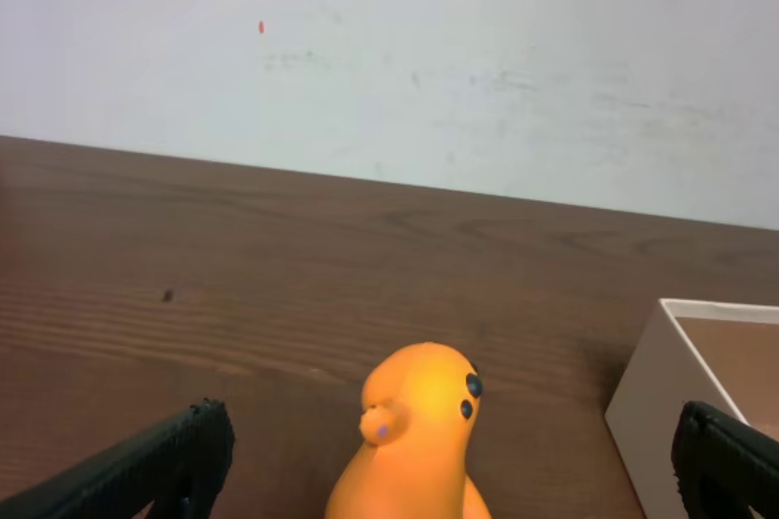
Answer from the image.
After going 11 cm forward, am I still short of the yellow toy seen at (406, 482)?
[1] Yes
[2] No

2

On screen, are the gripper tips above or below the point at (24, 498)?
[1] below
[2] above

2

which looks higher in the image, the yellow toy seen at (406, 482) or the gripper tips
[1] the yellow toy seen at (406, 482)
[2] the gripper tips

2

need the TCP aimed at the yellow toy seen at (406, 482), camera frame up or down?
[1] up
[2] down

2

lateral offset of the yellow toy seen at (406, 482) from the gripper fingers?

Left: 1.6 cm.

